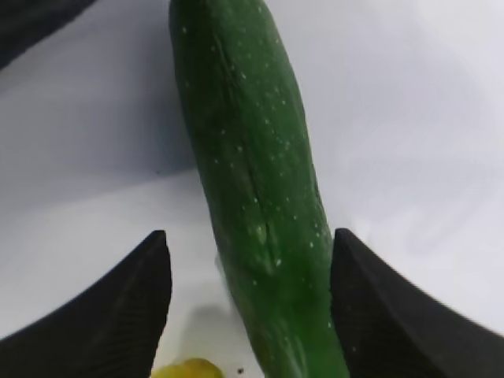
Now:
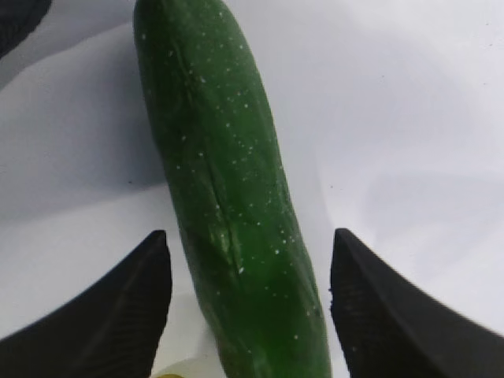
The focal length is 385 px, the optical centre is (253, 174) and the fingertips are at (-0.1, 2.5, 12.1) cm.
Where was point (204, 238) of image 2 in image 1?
[241, 230]
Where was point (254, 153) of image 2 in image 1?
[291, 149]
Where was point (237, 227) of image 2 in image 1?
[274, 221]
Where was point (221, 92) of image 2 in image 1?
[260, 88]
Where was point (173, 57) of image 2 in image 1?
[215, 53]
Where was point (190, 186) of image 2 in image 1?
[228, 179]
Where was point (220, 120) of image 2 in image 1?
[259, 116]
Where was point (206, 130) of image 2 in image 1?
[246, 125]
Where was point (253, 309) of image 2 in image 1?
[289, 299]
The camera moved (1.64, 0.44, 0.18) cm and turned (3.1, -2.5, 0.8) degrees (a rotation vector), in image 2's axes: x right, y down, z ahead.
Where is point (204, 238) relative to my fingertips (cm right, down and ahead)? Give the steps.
Same point in image 1: (241, 230)
Lens distortion: small
With the camera's turn undone = (241, 230) rotated by (-3.1, 2.5, -0.8) degrees = (259, 251)
Shift in x = 259 − 204 = 55 px
Pixels from centre = 259 − 253 = 6 px
Depth = (focal length × move right − pixels from centre × move ahead) / shift = (385 × 1.64 − 6 × 0.18) / 55 = (631.4 − 1.08) / 55 = 630.32 / 55 = 11.5 cm
Right of the camera = (x − centre x) × depth / focal length = (204 − 253) × 11.5 / 385 = -1.5 cm
Down from the camera = (y − centre y) × depth / focal length = (238 − 174) × 11.5 / 385 = 1.9 cm
From the fingertips = (right, down, depth) − fingertips = (-1.5, 1.9, 11.5) − (-0.1, 2.5, 12.1) = (-1.4, -0.6, -0.6) cm
Is that point where the fingertips would close? yes
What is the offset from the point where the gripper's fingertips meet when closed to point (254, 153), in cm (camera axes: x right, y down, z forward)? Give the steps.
Same point in image 1: (291, 149)
Lens distortion: small
With the camera's turn undone = (291, 149) rotated by (-3.1, 2.5, -0.8) degrees = (308, 169)
Shift in x = 308 − 254 = 54 px
Pixels from centre = 308 − 253 = 55 px
Depth = (focal length × move right − pixels from centre × move ahead) / shift = (385 × 1.64 − 55 × 0.18) / 54 = (631.4 − 9.9) / 54 = 621.5 / 54 = 11.5 cm
Right of the camera = (x − centre x) × depth / focal length = (254 − 253) × 11.5 / 385 = 0.0 cm
Down from the camera = (y − centre y) × depth / focal length = (153 − 174) × 11.5 / 385 = -0.6 cm
From the fingertips = (right, down, depth) − fingertips = (0.0, -0.6, 11.5) − (-0.1, 2.5, 12.1) = (0.1, -3.1, -0.6) cm
Is that point where the fingertips would close? no
